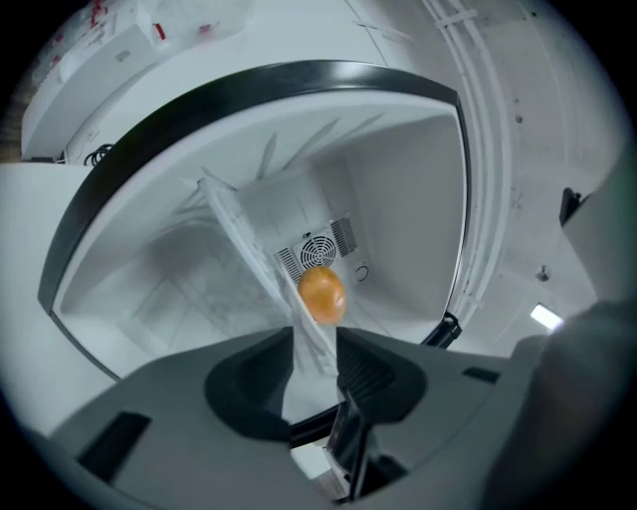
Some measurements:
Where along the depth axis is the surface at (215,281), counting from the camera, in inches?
10.0 in
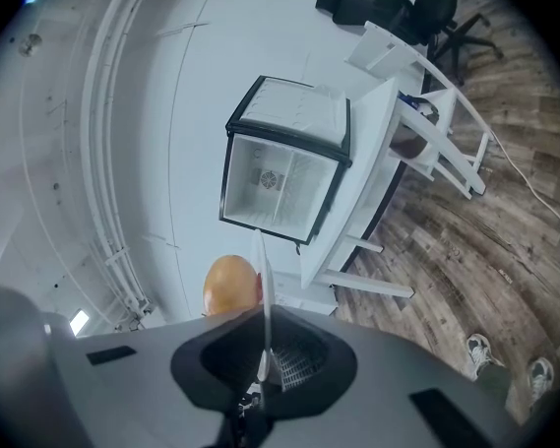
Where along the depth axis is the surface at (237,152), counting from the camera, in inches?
22.9 in
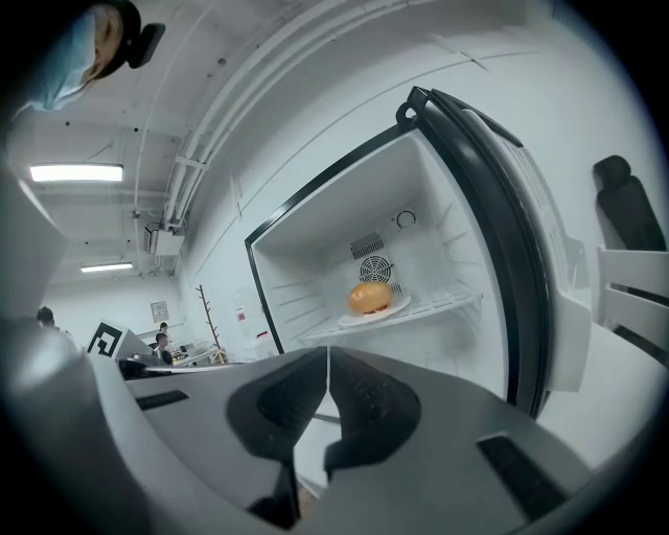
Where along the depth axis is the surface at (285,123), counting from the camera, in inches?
43.5 in
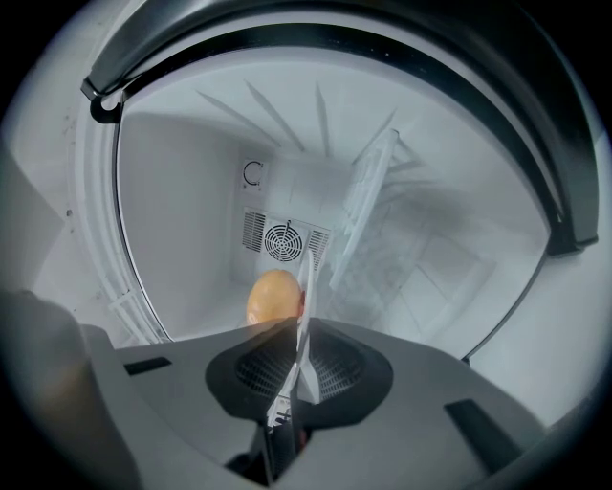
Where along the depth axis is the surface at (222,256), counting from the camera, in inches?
12.4 in
